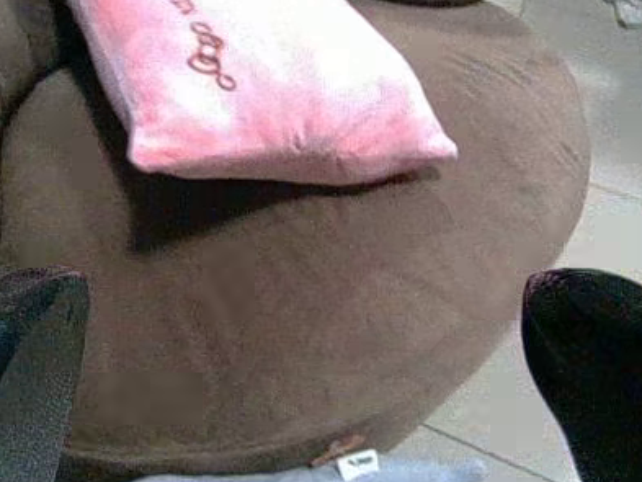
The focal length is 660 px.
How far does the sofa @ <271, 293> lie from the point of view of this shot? 19.5 inches
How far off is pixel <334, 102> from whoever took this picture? 18.4 inches
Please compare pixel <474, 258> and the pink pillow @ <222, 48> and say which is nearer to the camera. The pink pillow @ <222, 48>
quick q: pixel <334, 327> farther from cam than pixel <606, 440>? Yep
